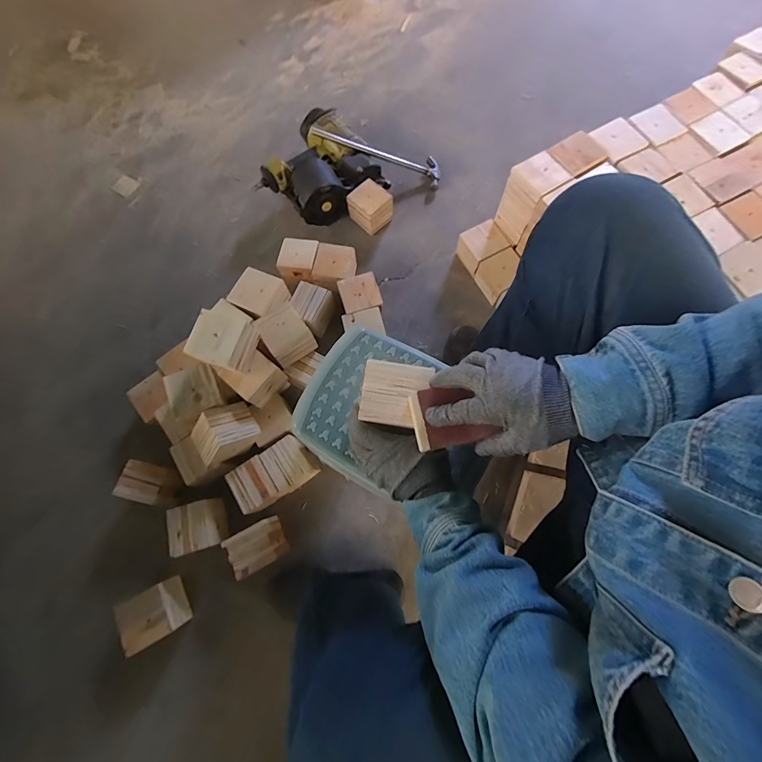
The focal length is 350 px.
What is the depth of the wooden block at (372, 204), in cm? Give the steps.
Edges: (353, 189), (388, 224)
Physical span parallel to the image plane: about 13.7 cm
Apparent span = sqrt((388 - 353)^2 + (224 - 189)^2) = 49 px
Depth = focal length * physical span / apparent span = 350 * 13.7 / 49 = 97.9 cm
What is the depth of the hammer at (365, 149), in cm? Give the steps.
Edges: (313, 125), (439, 179)
Physical span parallel to the image plane: about 39.0 cm
Apparent span = sqrt((439 - 313)^2 + (179 - 125)^2) = 137 px
Depth = focal length * physical span / apparent span = 350 * 39.0 / 137 = 99.6 cm
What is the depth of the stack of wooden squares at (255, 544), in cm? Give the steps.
Edges: (229, 563), (284, 533)
Physical span parallel to the image plane: about 13.3 cm
Apparent span = sqrt((284 - 229)^2 + (563 - 533)^2) = 63 px
Depth = focal length * physical span / apparent span = 350 * 13.3 / 63 = 73.9 cm
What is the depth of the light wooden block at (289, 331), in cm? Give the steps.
Edges: (270, 313), (300, 360)
Physical span parallel to the image plane: about 12.6 cm
Apparent span = sqrt((300 - 270)^2 + (360 - 313)^2) = 56 px
Depth = focal length * physical span / apparent span = 350 * 12.6 / 56 = 78.8 cm
